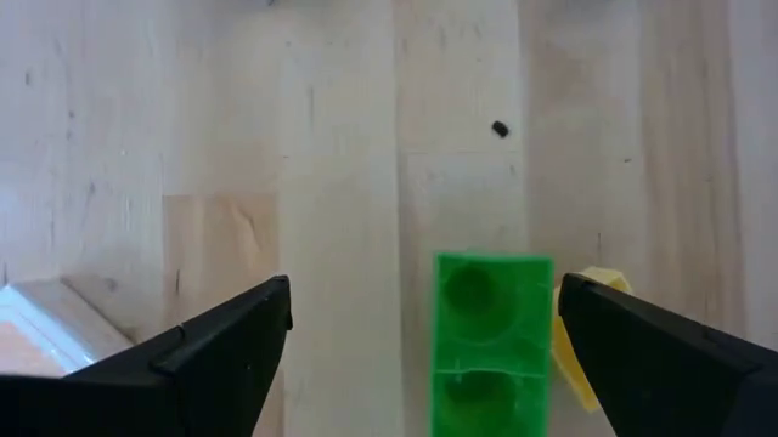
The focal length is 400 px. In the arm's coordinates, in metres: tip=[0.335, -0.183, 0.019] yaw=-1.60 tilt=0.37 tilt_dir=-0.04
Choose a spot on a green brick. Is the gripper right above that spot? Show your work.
Green brick: at (494, 340)
Going straight down, the gripper lands at: (428, 290)
Gap right in the image ≈ 0.017 m
Gap up in the image ≈ -0.013 m
Image right, in the arm's axes = (cos(yaw), sin(yaw)) = (cos(-1.60), sin(-1.60)) = (-0.029, -1.000)
Image up, in the arm's axes = (-sin(yaw), cos(yaw)) = (1.000, -0.029)
Move = gap right × image right + gap up × image up = 0.017 × (-0.029, -1.000) + (-0.013) × (1.000, -0.029) = (-0.013, -0.017) m
Goal = tip + move = (0.335, -0.183) + (-0.013, -0.017) = (0.322, -0.200) m
Distance to move = √((-0.013)² + (-0.017)²) = 0.021 m
Lined up (within 0.02 m)? 0.021 ≥ 0.02, so no
